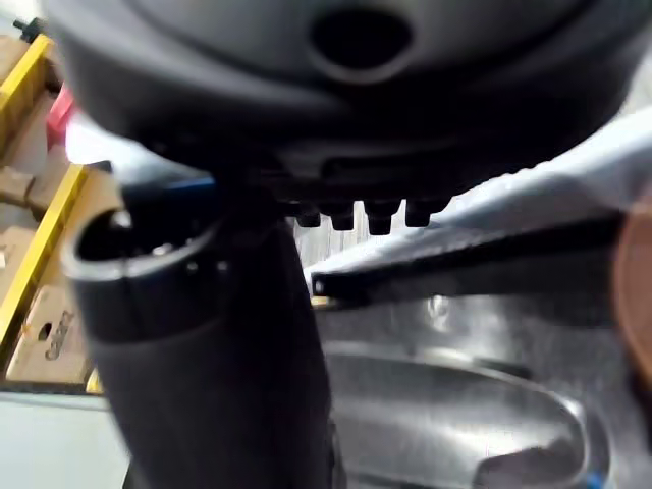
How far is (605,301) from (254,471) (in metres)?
0.124

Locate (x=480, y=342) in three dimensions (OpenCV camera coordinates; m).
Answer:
(0.067, 0.042, 0.139)

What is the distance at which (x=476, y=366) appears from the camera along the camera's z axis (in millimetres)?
138

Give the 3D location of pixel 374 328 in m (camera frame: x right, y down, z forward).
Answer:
(0.024, 0.045, 0.175)

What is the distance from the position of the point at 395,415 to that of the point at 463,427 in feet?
0.103

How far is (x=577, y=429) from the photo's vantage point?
11.2 cm

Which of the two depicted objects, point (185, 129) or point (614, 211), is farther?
point (614, 211)

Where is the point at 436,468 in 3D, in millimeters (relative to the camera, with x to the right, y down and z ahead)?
(46, 97, 136)

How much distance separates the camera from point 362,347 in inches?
6.90

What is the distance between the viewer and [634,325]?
0.099m

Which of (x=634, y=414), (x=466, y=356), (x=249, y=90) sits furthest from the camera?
(x=466, y=356)

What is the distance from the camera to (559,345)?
11.9cm

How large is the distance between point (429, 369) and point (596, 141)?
116 mm

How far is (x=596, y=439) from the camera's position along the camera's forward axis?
10.7 centimetres

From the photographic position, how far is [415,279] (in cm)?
16.5

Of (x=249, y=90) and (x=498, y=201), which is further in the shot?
(x=498, y=201)

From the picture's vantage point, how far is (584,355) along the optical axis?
0.113 metres

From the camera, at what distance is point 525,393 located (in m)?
0.125

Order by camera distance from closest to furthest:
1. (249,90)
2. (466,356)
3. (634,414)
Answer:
(249,90) < (634,414) < (466,356)

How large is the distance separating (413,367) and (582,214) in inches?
3.83

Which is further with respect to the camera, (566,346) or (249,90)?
(566,346)

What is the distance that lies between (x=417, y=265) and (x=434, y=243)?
0.65 inches

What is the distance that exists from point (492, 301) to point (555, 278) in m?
0.026
